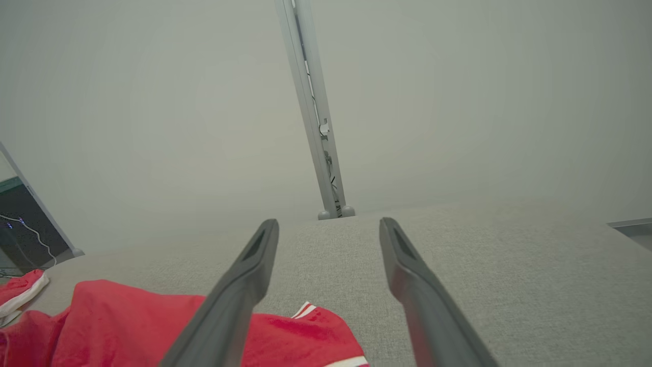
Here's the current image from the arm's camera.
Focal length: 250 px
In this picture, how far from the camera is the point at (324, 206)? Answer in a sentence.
The point at (324, 206) is at a depth of 75.8 centimeters.

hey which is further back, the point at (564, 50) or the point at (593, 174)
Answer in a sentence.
Comparing the point at (564, 50) with the point at (593, 174), the object at greater depth is the point at (593, 174).

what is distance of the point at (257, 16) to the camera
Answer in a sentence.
In camera coordinates, the point at (257, 16) has a depth of 55.8 centimeters.

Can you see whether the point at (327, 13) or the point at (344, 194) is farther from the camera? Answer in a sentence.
Of the point at (327, 13) and the point at (344, 194), the one farther from the camera is the point at (344, 194).

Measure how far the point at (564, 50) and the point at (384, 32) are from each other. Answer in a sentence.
The straight-line distance between the point at (564, 50) and the point at (384, 32) is 40.0 centimeters.

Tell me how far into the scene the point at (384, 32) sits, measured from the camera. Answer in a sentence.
The distance from the camera to the point at (384, 32) is 55.5 centimeters.

